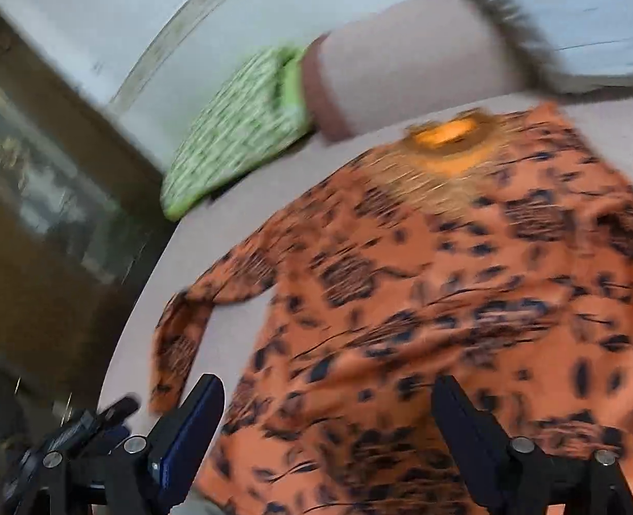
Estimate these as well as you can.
Of the spot at <345, 122> and the spot at <246, 390>, the one nearer the lens is the spot at <246, 390>.
The actual distance between the spot at <546, 152> and the spot at <246, 390> is close to four hundred thirty-three millimetres.
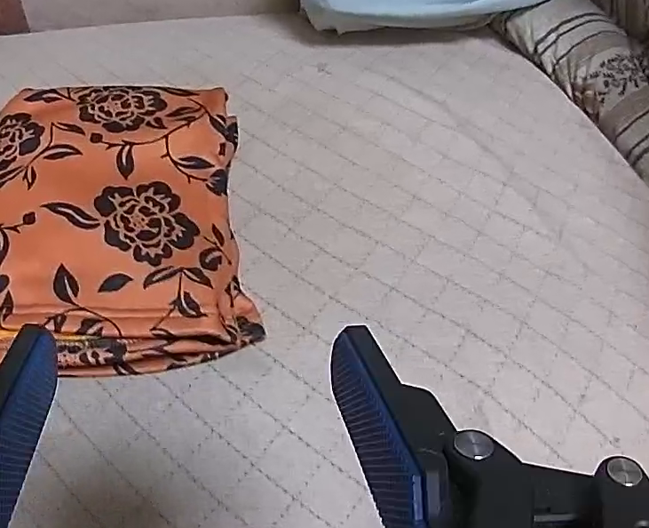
Of the spot at <367, 518> and the spot at <435, 280>, the one nearer the lens is the spot at <367, 518>.
The actual distance between the spot at <367, 518> and the spot at <230, 43> is close to five hundred seventy millimetres.
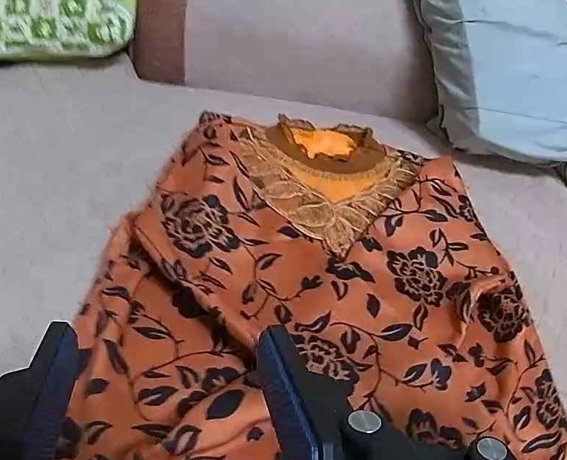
Of the spot at <222, 281> and the spot at <113, 437>, the one nearer the lens is the spot at <113, 437>.
The actual distance between the spot at <327, 114> and the spot at <113, 437> is close to five hundred eighty-one millimetres.
